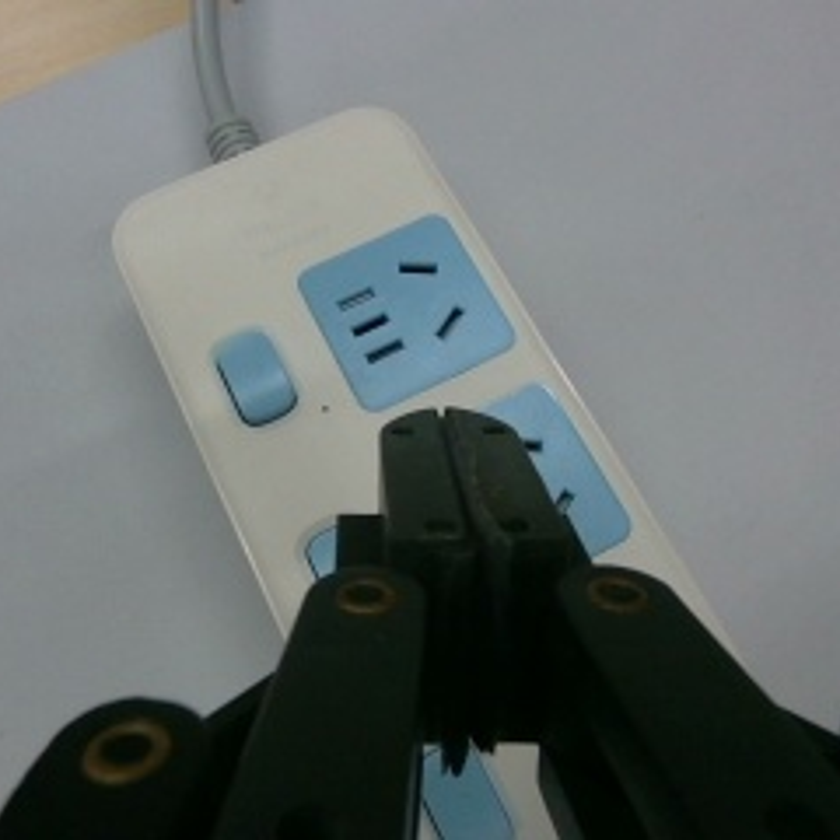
I'd like to know the width of the blue socket.
Options: 3.4cm | 1.0cm | 2.2cm | 1.5cm
3.4cm
For a two-finger grasp, how wide is the blue rocker switch?
1.2cm
Quick question, how long is the blue rocker switch?
1.9cm
Determine the distance from the strip at (313, 211) to the blue socket at (407, 316).
Options: 3.2cm | 5.7cm
3.2cm
Tell me the distance from the viewpoint to the blue rocker switch.
Options: 67.9cm | 24.4cm | 40.7cm | 14.6cm
14.6cm
